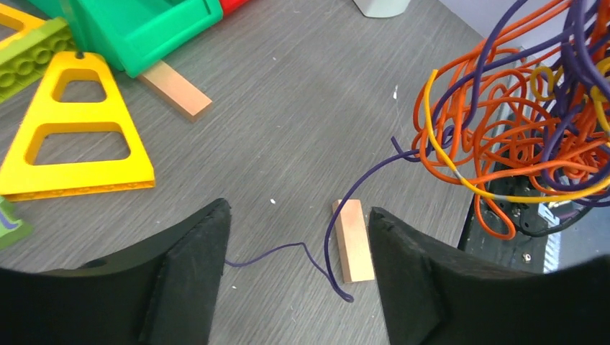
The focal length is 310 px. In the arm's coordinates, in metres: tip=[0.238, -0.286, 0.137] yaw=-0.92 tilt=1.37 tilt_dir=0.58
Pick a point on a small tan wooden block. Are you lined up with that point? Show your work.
Small tan wooden block: at (352, 238)
Spot straight below the gripper: (249, 263)
Offset right in the image ≈ 0.089 m
Offset up in the image ≈ 0.025 m
Image right, in the arm's axes = (cos(yaw), sin(yaw)) = (cos(-0.92), sin(-0.92)) = (0.606, -0.796)
Image up, in the arm's axes = (-sin(yaw), cos(yaw)) = (0.796, 0.606)
Move = offset right × image right + offset up × image up = 0.089 × (0.606, -0.796) + 0.025 × (0.796, 0.606) = (0.074, -0.056) m
New position = tip + move = (0.238, -0.286) + (0.074, -0.056) = (0.312, -0.342) m
Distance to move = √(0.074² + (-0.056)²) = 0.093 m
Lined up (within 0.02 m)? 0.093 ≥ 0.02, so no
